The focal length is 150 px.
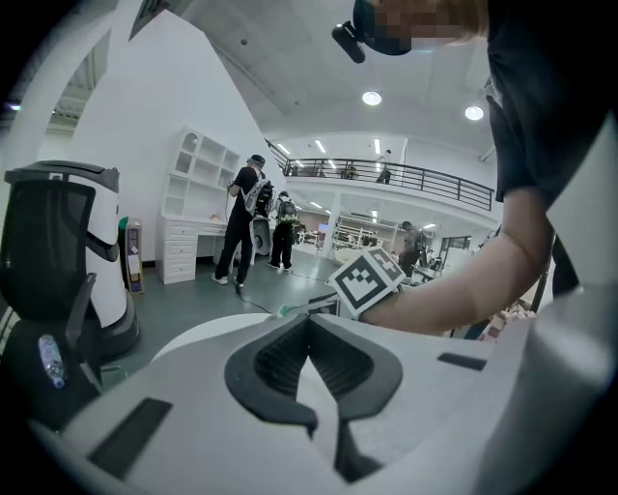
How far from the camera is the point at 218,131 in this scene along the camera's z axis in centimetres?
165.0

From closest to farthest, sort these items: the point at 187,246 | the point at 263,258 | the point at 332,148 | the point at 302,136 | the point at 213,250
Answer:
the point at 187,246
the point at 213,250
the point at 263,258
the point at 302,136
the point at 332,148

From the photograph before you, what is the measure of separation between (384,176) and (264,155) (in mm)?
3774

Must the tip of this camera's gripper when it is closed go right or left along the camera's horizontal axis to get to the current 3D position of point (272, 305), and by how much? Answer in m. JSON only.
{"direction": "left", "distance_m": 0.405}

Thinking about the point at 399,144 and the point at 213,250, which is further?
the point at 399,144

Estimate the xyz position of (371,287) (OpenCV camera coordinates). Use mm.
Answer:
(82, 55, 175)

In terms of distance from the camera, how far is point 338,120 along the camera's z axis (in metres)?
4.287

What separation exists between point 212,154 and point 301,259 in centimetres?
312.8

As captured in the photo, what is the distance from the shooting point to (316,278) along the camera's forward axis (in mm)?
2778

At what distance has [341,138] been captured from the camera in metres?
5.451

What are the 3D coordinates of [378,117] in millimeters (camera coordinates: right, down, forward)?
(2369, -4278, 3670)

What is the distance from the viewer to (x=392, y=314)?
0.583 feet

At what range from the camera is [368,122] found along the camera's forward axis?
392.7cm

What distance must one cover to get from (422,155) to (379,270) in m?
6.231

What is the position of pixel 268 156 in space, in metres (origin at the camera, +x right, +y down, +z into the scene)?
(-0.818, -1.889, 2.768)

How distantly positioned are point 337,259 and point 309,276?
159.7cm

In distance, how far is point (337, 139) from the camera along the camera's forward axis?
18.294 ft

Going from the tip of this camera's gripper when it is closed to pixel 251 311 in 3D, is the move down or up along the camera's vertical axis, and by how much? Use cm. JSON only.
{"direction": "down", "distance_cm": 63.6}

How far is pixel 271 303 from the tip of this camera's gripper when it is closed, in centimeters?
170.1

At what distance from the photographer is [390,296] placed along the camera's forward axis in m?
0.187

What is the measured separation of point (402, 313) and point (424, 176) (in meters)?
5.446

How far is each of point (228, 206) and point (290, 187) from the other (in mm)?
3676

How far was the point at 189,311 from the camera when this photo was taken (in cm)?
104.5

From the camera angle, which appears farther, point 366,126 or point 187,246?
point 366,126

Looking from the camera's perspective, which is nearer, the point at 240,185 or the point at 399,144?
the point at 240,185

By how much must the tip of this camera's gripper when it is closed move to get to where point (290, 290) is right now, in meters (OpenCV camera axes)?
(-0.260, 0.615, 1.951)

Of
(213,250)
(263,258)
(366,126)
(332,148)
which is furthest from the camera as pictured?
(332,148)
